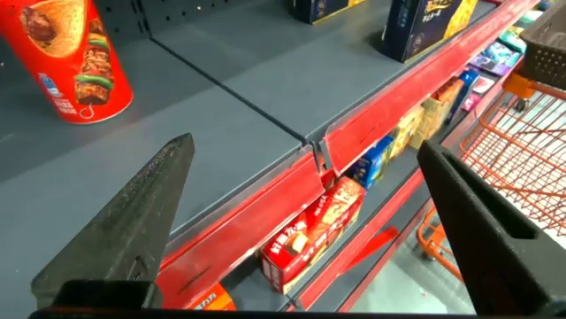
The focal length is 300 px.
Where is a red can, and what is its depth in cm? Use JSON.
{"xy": [51, 29], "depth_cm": 21.1}
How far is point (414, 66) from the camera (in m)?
0.35
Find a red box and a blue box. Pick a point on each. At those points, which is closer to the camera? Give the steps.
Red box: at (294, 249), depth ≈ 51.5 cm
Blue box: at (366, 171), depth ≈ 66.9 cm
Comparison: 51.5 < 66.9
Closer to the camera: red box
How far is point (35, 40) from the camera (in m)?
0.21
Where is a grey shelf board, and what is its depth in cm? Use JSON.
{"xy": [302, 69], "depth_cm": 32.9}
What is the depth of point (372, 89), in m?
0.30
